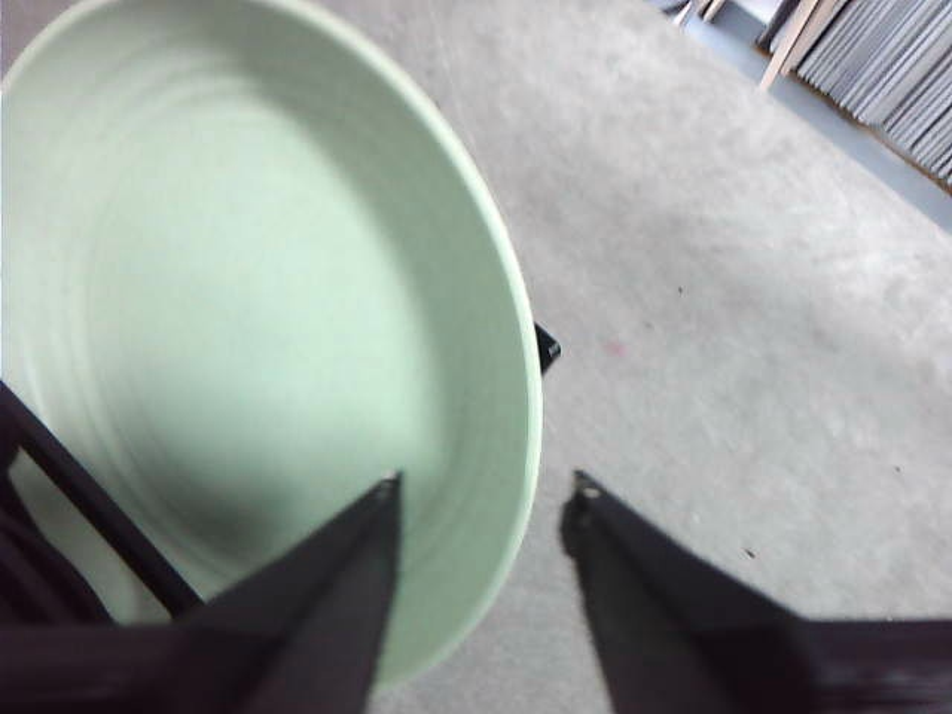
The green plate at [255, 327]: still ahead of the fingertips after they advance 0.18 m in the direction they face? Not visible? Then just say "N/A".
No.
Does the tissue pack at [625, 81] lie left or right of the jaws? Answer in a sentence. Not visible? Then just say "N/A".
N/A
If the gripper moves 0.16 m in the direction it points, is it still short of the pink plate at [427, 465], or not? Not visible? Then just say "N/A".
N/A
